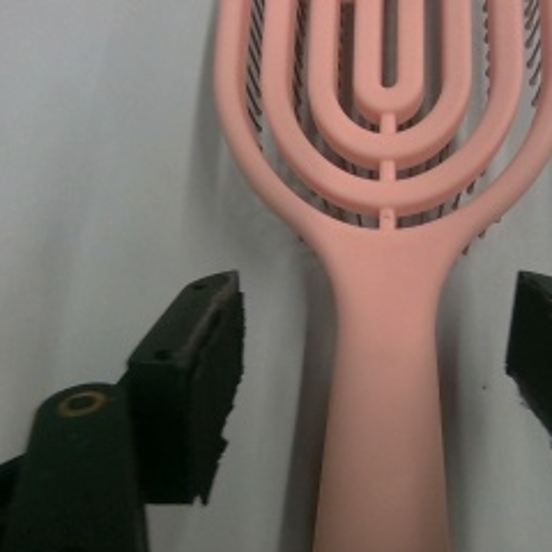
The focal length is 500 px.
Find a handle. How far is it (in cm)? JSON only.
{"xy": [382, 509], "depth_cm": 8.8}
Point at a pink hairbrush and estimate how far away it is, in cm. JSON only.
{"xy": [341, 97], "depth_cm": 10.8}
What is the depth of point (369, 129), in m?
0.107
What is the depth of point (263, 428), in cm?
12.1
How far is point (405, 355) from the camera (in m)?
0.097
